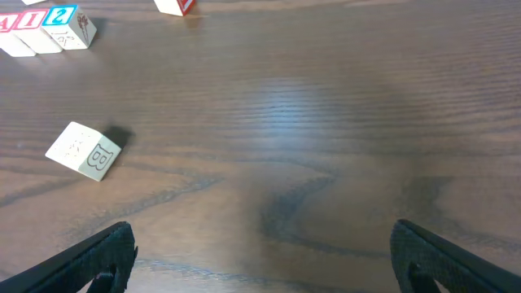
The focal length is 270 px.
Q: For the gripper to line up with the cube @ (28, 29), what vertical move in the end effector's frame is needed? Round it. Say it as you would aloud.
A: up seven centimetres
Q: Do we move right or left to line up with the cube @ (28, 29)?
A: left
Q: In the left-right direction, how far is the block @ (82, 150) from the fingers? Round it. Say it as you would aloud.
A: left twelve centimetres
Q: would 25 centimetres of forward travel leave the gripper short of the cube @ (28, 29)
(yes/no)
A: no
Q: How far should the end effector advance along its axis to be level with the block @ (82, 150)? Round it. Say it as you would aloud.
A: nine centimetres
